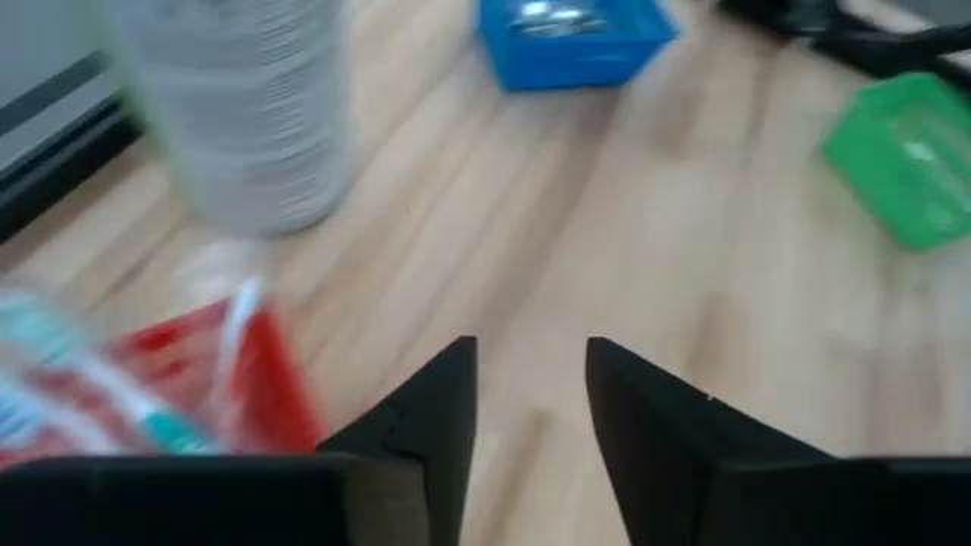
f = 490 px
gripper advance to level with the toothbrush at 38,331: 6 cm.
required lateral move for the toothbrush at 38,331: Left.
